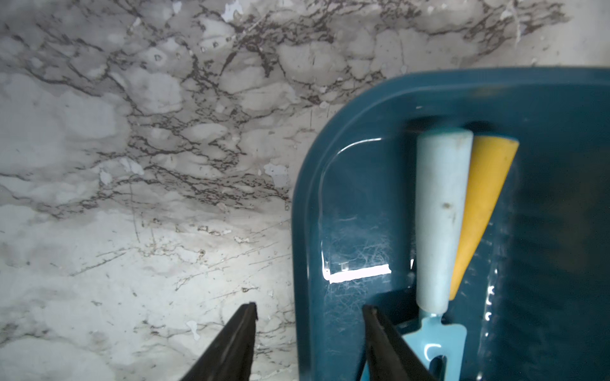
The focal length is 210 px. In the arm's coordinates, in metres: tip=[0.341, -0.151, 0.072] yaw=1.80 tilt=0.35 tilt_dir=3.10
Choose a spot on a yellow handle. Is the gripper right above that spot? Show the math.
Yellow handle: at (494, 150)
Going straight down, the gripper lands at: (300, 259)
Error right in the picture ≈ 0.109 m
Error up in the picture ≈ 0.070 m
Picture right, in the arm's axes = (cos(yaw), sin(yaw)) = (cos(1.80), sin(1.80)) = (-0.227, 0.974)
Picture up, in the arm's axes = (-sin(yaw), cos(yaw)) = (-0.974, -0.227)
Move = error right * picture right + error up * picture up = 0.109 * (-0.227, 0.974) + 0.070 * (-0.974, -0.227) = (-0.093, 0.090) m
New position = tip + move = (0.341, -0.151) + (-0.093, 0.090) = (0.248, -0.061) m
Distance to move = sqrt((-0.093)^2 + 0.090^2) = 0.129 m
Lined up (within 0.02 m)? 0.129 >= 0.02, so no
